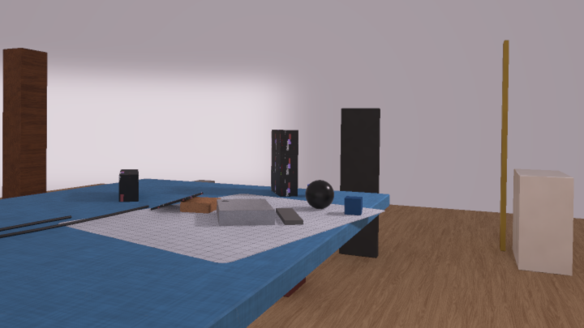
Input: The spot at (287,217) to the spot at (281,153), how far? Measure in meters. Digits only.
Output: 0.309
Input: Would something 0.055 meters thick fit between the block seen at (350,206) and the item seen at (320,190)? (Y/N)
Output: N
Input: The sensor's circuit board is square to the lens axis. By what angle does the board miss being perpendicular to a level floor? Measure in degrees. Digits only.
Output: 4
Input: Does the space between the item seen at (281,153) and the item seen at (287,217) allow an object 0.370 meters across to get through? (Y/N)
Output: N
